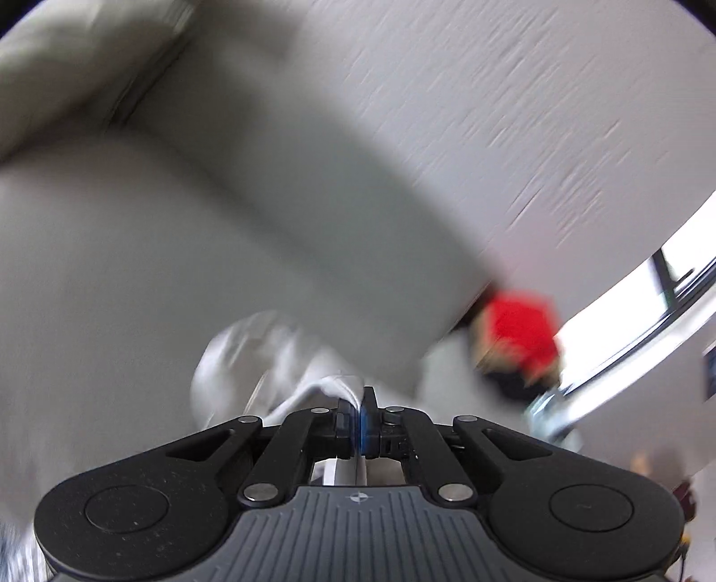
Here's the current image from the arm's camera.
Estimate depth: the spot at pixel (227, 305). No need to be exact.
Approx. 0.42 metres
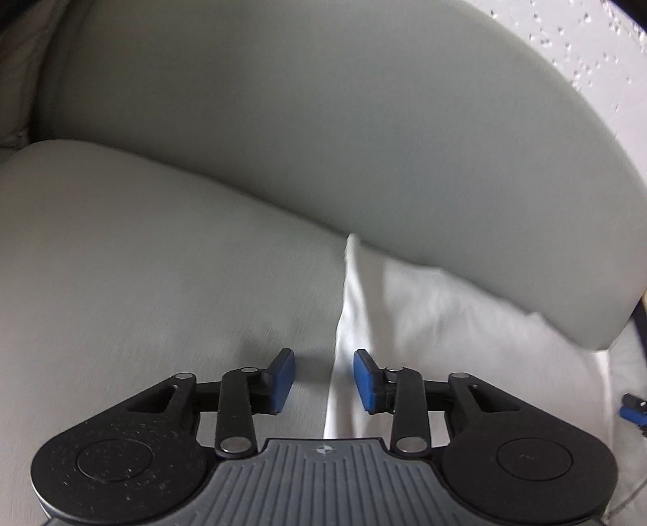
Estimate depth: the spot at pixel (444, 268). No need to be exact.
Approx. 0.28 metres
